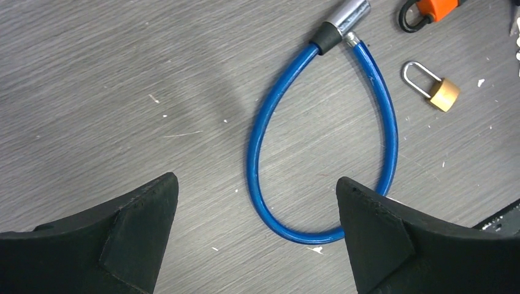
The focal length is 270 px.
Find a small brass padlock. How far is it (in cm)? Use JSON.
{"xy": [444, 91], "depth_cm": 29.1}
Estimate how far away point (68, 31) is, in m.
0.212
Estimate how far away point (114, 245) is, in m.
0.083
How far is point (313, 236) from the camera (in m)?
0.303
